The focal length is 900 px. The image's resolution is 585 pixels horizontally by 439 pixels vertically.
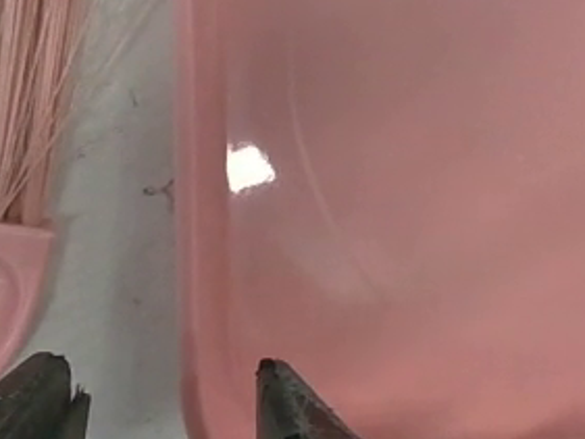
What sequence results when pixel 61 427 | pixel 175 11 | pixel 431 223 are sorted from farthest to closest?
pixel 431 223 → pixel 175 11 → pixel 61 427

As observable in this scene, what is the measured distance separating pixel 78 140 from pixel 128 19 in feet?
0.079

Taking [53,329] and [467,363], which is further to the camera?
[467,363]

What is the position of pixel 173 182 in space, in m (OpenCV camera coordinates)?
(-0.023, -0.007, 0.173)

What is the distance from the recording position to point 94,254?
174mm

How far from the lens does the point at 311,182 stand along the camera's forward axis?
0.592ft

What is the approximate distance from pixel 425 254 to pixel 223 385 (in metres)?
0.050

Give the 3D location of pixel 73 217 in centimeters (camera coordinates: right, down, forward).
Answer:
(-4.2, 0.0, 17.1)

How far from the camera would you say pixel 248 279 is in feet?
0.600

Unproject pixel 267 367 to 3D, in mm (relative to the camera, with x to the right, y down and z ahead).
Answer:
(-4, 24, 145)

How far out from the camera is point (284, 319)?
0.187 meters

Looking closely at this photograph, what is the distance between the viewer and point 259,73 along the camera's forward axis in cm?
17.3

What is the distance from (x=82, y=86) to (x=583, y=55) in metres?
0.098

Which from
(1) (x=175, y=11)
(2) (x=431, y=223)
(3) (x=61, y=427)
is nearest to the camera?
(3) (x=61, y=427)

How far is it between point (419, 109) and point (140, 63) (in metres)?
0.055

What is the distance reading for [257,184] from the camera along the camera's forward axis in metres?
0.178

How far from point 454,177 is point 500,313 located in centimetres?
3.2

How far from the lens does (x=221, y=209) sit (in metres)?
0.177

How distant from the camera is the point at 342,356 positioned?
7.57 inches

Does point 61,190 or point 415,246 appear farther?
point 415,246

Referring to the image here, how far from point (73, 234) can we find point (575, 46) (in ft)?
0.343

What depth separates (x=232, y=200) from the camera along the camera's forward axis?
17.8cm
